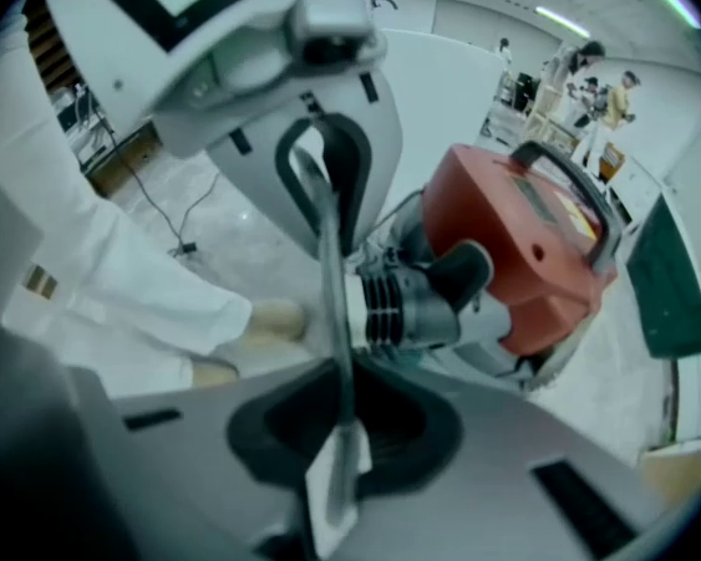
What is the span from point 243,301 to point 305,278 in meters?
0.211

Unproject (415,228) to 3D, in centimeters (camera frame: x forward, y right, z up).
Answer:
(17.5, 6.4, 5.1)

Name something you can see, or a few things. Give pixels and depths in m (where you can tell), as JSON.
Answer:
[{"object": "strip", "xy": [335, 329]}, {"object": "connector", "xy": [414, 302], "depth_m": 0.112}]

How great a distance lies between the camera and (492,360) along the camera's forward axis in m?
0.129

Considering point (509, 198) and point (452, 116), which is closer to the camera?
point (509, 198)

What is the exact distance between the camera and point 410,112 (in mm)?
402

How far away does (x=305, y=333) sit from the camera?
505 millimetres

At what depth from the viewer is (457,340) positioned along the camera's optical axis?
0.117 metres

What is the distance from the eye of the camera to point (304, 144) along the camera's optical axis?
1.936ft

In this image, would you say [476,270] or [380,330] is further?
[380,330]

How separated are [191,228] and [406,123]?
91.2cm

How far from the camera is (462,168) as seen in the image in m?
0.111

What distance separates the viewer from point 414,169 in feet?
1.834

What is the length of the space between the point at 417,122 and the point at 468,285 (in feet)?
1.906

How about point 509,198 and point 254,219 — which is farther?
point 254,219

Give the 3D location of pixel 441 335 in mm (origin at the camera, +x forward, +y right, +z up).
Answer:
(114, 59, -36)

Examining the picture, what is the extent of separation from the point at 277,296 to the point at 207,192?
0.723 m

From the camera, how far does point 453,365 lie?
0.505ft
